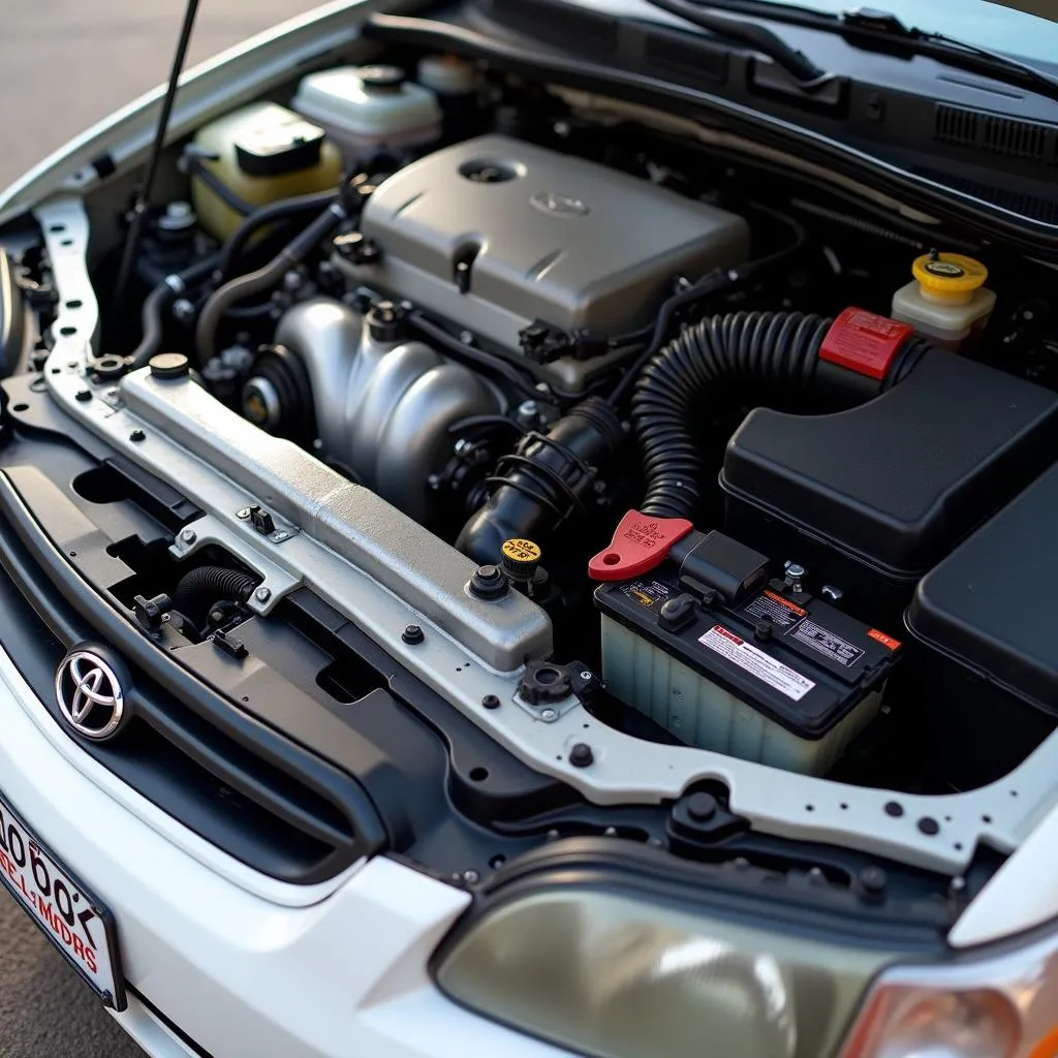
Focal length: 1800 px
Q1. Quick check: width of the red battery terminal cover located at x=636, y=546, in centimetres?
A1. 4.8 cm.

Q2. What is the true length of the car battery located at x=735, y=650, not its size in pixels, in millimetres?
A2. 251 mm.

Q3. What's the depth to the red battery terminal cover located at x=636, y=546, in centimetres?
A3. 149.3 cm.

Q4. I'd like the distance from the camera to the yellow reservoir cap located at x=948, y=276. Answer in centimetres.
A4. 167.6 cm.

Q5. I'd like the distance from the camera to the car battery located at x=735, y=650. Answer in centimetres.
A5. 141.3 cm.

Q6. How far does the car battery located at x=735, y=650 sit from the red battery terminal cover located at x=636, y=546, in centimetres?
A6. 13.4 cm.

